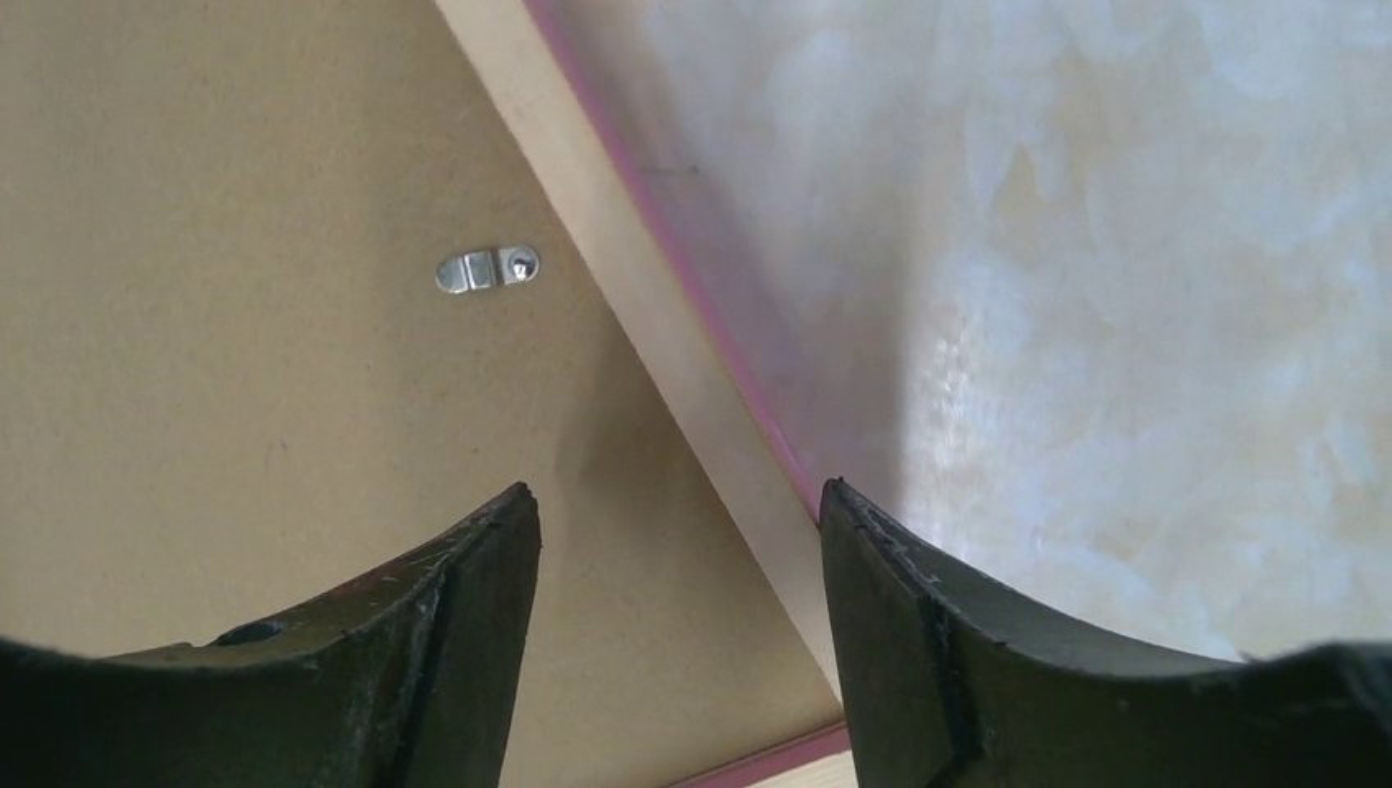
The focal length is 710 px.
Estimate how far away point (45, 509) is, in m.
0.19
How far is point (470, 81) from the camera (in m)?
0.15
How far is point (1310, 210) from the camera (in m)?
0.14
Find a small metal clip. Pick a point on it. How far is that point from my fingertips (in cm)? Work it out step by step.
Where the fingertips would meet: at (677, 497), depth: about 14.9 cm
Small metal clip: at (480, 270), depth: about 16.4 cm
Ahead = object depth - fingertip depth = 16.4 - 14.9 = 1.5 cm
Right of the fingertips: about -4.6 cm
Down from the fingertips: about -5.0 cm
Total distance = sqrt(ahead^2 + right^2 + down^2) = sqrt(1.5^2 + (-4.6)^2 + (-5.0)^2) = 7.0 cm
